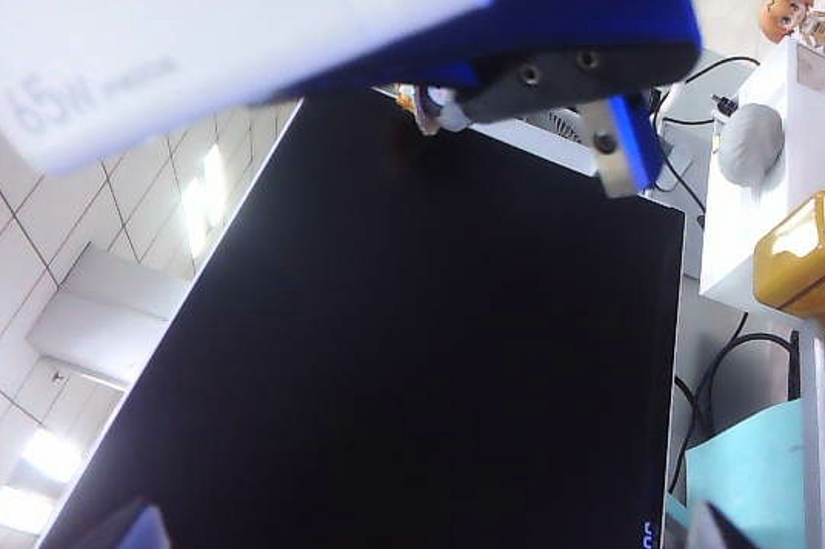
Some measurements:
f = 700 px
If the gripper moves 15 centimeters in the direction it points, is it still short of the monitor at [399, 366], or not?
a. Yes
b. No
a.
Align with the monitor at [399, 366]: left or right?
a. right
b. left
b.
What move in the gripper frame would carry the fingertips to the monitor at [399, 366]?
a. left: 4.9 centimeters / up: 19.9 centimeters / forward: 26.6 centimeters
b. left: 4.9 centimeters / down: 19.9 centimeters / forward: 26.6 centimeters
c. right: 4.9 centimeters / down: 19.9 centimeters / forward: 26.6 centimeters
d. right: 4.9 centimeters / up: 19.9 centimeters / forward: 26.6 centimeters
b.
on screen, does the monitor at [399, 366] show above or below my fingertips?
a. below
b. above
b.
